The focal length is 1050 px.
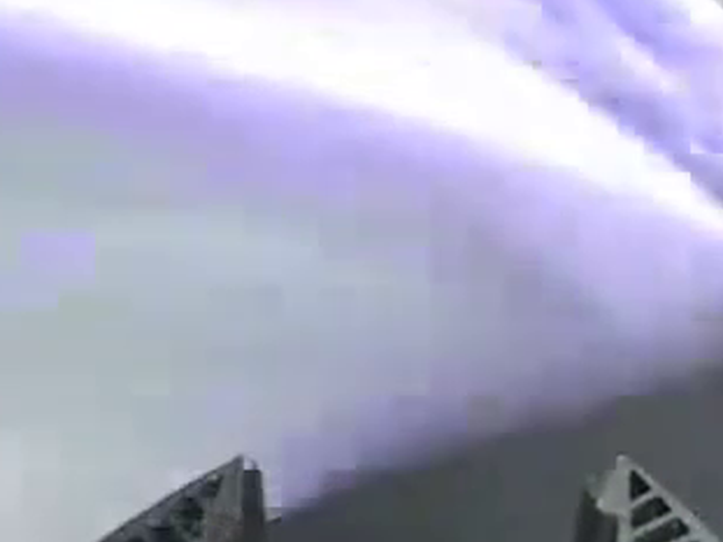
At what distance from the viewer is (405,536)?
1.050 feet

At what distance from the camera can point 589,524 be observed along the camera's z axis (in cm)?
12.4

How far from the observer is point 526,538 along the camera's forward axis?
34.6 cm

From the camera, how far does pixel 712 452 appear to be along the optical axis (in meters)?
0.412
